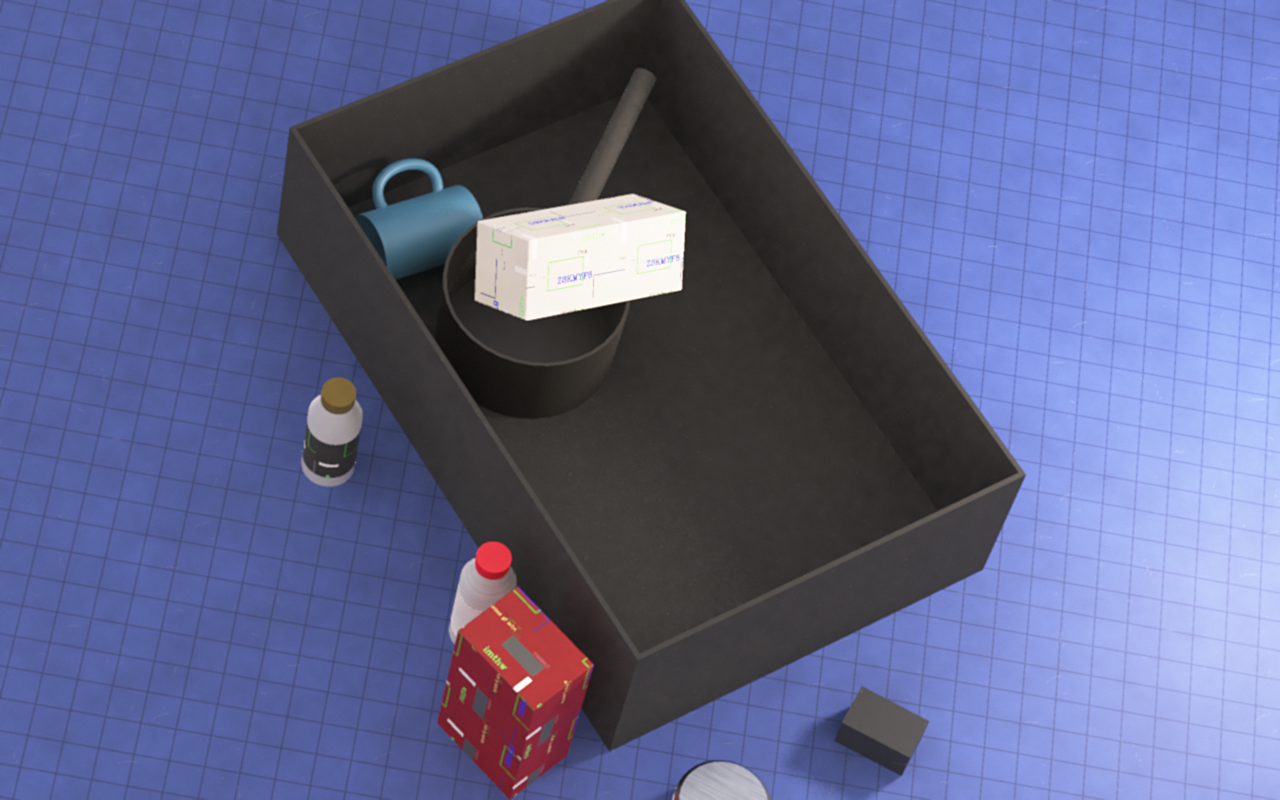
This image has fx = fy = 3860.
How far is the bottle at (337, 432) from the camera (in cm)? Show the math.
Physical size ≈ 4.6 cm
Edges: (306, 428), (359, 436)
Apparent size = √((359 - 306)² + (436 - 428)²) = 54 px
Distance = focal length · physical size / apparent size = 3860 · 4.6 / 54 = 328.8 cm
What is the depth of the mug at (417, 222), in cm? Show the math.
Physical size ≈ 9.1 cm
Edges: (373, 186), (450, 249)
Apparent size = √((450 - 373)² + (249 - 186)²) = 99 px
Distance = focal length · physical size / apparent size = 3860 · 9.1 / 99 = 354.8 cm
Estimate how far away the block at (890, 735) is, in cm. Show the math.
Physical size ≈ 6.6 cm
Edges: (847, 713), (915, 748)
Apparent size = √((915 - 847)² + (748 - 713)²) = 76 px
Distance = focal length · physical size / apparent size = 3860 · 6.6 / 76 = 335.2 cm
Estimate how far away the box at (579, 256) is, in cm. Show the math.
Physical size ≈ 19.5 cm
Edges: (476, 275), (683, 238)
Apparent size = √((683 - 476)² + (275 - 238)²) = 210 px
Distance = focal length · physical size / apparent size = 3860 · 19.5 / 210 = 358.4 cm
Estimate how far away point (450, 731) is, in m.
3.322
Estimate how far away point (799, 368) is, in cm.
358.0
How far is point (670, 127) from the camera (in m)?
3.697
